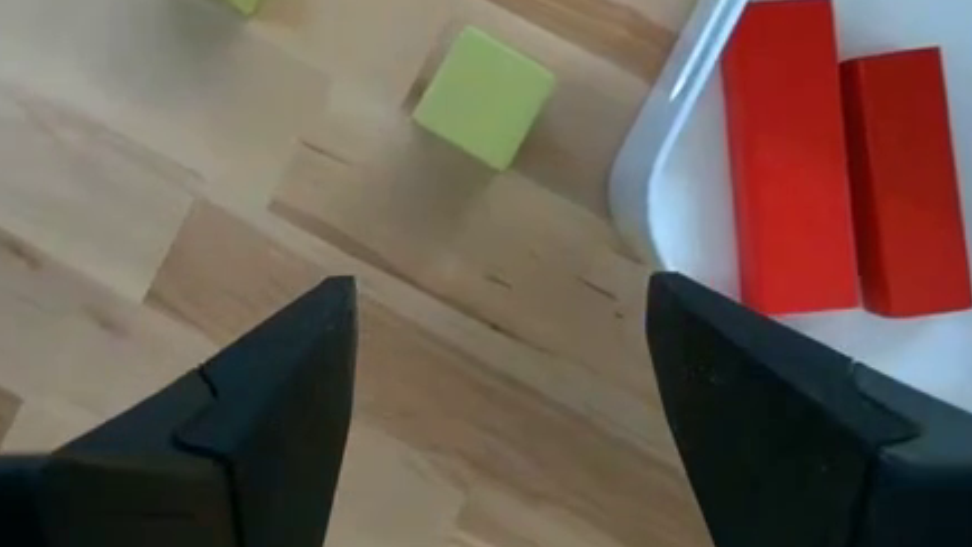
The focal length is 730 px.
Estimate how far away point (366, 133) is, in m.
0.237
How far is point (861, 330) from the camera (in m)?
0.229
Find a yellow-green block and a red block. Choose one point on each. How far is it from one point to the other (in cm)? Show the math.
Yellow-green block: pixel (484, 97), depth: about 20.6 cm
Red block: pixel (912, 254), depth: about 21.1 cm
Offset across the image: about 13.3 cm
Depth offset = 21.1 - 20.6 = 0.5 cm
Straight-line distance = sqrt(offset across the image^2 + depth offset^2) = sqrt(13.3^2 + 0.5^2) = 13.3 cm
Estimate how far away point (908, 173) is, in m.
0.213
